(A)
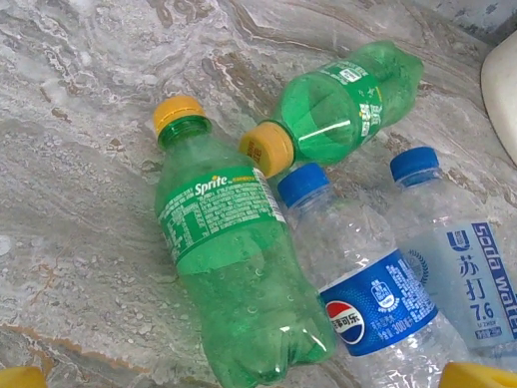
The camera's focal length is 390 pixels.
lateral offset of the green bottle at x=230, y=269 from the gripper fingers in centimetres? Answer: Left 0.4 cm.
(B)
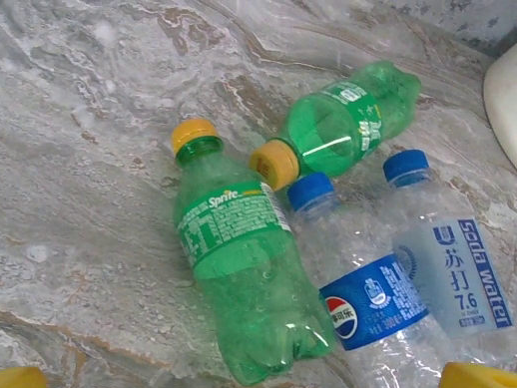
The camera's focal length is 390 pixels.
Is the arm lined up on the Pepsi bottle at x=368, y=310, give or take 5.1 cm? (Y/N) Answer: N.
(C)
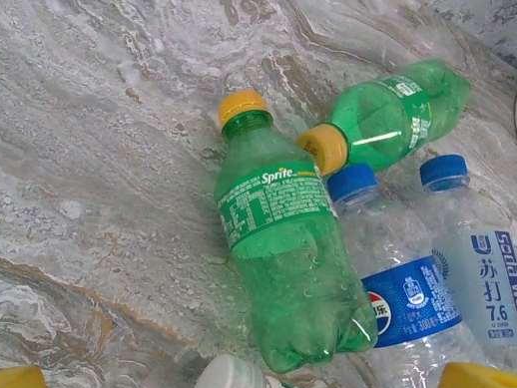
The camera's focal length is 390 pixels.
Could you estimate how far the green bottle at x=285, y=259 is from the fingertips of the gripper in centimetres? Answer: 10.1 cm.
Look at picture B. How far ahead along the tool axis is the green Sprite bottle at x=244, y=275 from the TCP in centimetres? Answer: 10.1 cm.
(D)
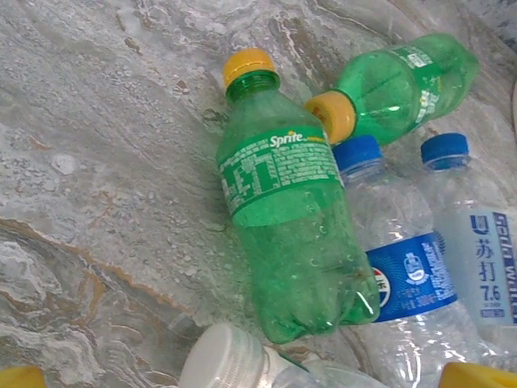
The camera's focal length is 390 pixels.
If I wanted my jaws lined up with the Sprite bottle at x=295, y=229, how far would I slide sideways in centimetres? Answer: Right 2.5 cm.
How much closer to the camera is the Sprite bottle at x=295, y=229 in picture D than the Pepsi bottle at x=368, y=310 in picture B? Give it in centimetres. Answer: 4.4 cm.
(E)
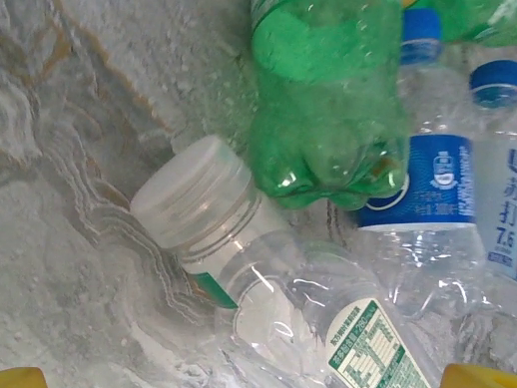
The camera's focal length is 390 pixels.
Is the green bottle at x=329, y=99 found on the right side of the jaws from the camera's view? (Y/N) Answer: Y.
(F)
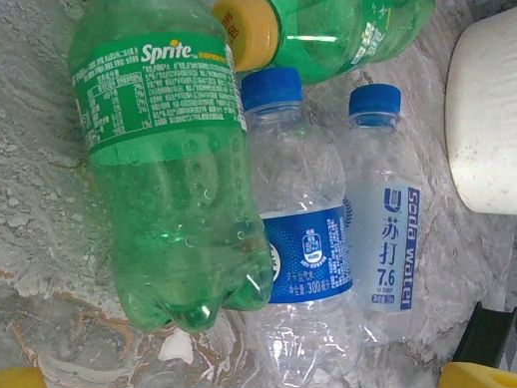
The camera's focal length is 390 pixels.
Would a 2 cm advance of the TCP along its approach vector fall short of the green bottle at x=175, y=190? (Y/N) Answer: Y.
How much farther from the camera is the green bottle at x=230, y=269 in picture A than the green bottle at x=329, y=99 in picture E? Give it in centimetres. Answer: 3.9 cm.
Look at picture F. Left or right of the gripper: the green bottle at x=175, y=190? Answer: Left.
